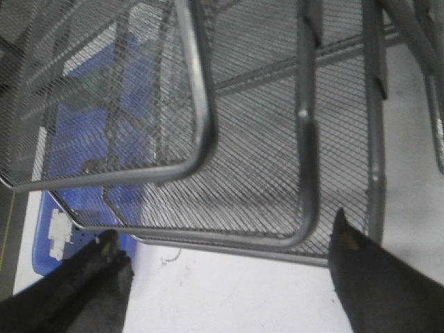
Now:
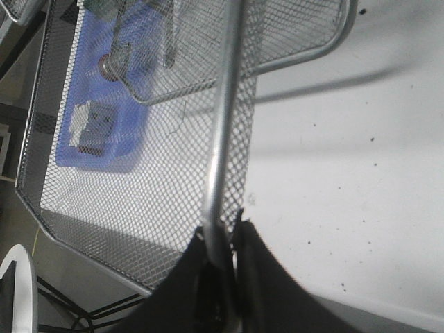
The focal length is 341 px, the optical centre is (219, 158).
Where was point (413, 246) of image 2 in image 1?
out of view
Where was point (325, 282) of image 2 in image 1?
out of view
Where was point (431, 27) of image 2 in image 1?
[436, 227]
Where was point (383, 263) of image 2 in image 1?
out of view
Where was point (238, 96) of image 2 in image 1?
moved
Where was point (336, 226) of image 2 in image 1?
out of view
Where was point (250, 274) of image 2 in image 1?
on the gripper
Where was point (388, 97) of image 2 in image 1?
hidden
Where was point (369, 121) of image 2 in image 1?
hidden
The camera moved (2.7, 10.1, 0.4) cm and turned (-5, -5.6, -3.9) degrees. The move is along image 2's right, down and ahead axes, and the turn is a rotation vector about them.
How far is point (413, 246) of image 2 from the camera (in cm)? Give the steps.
Same point in image 1: out of view, so can't triangulate
Depth by eye ≈ 16.8 cm
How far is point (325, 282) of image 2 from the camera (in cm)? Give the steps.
Same point in image 1: out of view, so can't triangulate
Depth by eye ≈ 19.9 cm
